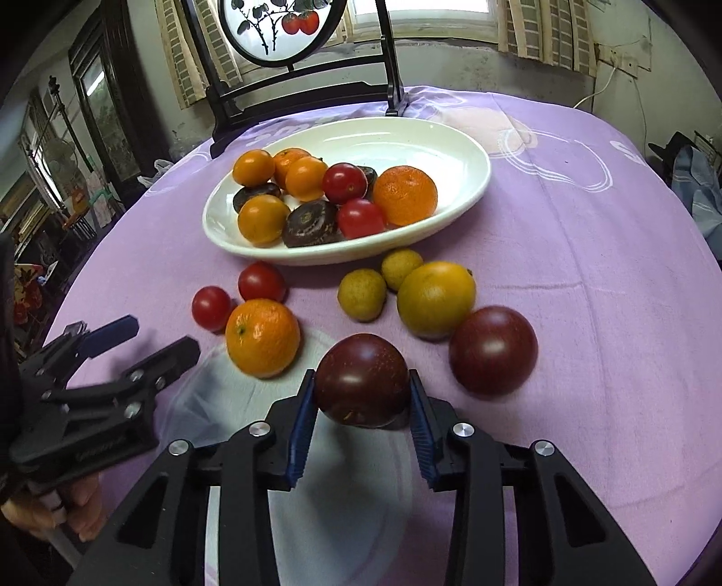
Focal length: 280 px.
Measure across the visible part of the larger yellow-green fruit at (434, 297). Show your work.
Physical span ≈ 4.0 cm
Opposite edges: (408, 328), (462, 266)
Apparent span = √((462 - 408)² + (328 - 266)²) = 82 px
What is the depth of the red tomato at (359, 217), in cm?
16.7
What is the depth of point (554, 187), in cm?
19.7
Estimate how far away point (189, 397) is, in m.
0.145
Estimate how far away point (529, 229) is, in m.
0.177
